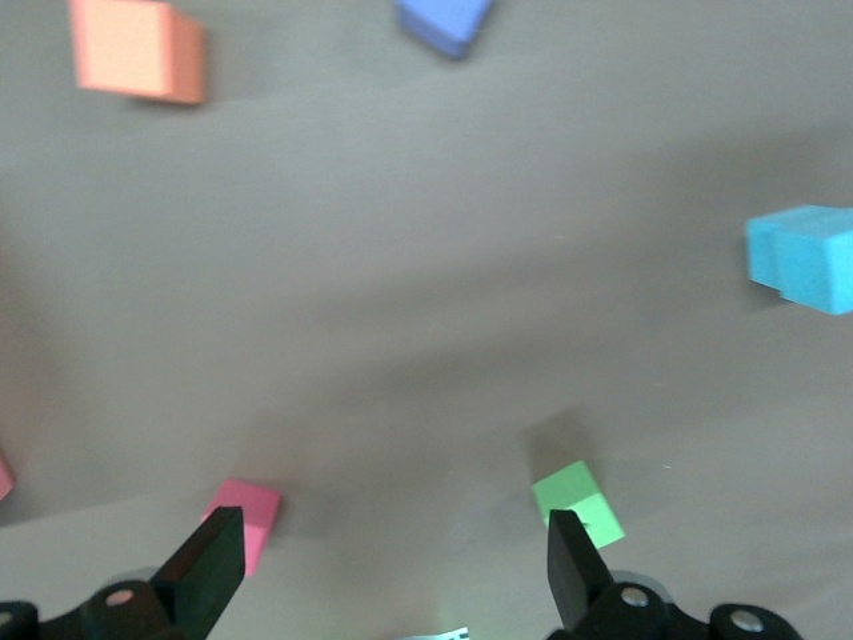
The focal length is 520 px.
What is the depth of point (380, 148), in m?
0.45
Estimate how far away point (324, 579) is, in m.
0.58
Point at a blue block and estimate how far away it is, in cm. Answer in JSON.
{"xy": [813, 247], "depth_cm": 39.2}
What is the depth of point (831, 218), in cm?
42.2
